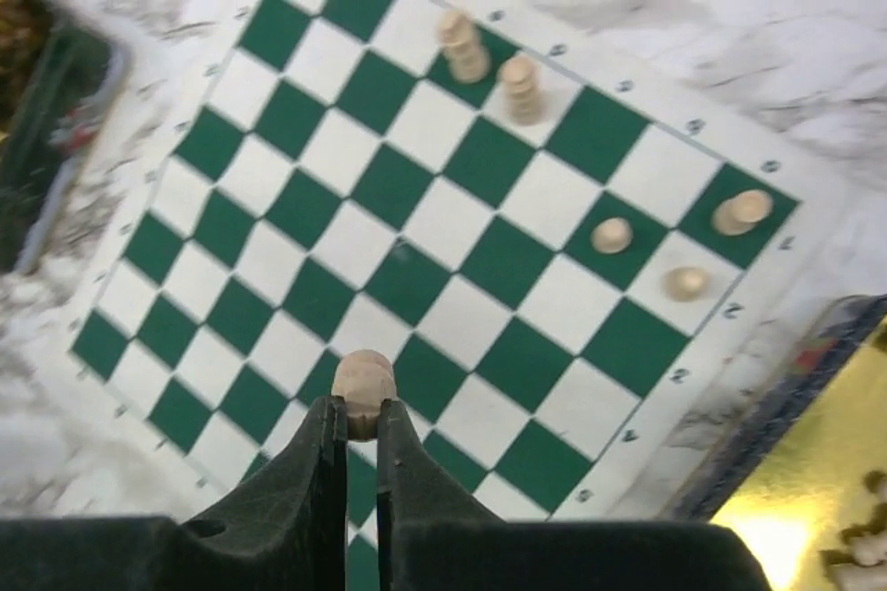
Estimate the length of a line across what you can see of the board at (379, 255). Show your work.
Real size: about 32.8 cm
Endpoints: (162, 143), (683, 412)
Size in pixels = sqrt((683 - 162)^2 + (412 - 143)^2) = 586 px
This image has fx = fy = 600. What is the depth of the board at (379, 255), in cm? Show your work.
Distance from the camera = focal length * real size / size in pixels = 600 * 32.8 / 586 = 33.6 cm
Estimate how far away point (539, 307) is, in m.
0.301
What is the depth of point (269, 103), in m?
0.345
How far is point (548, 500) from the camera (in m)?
0.302
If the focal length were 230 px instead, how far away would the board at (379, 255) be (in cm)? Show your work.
Distance from the camera = focal length * real size / size in pixels = 230 * 32.8 / 586 = 12.9 cm
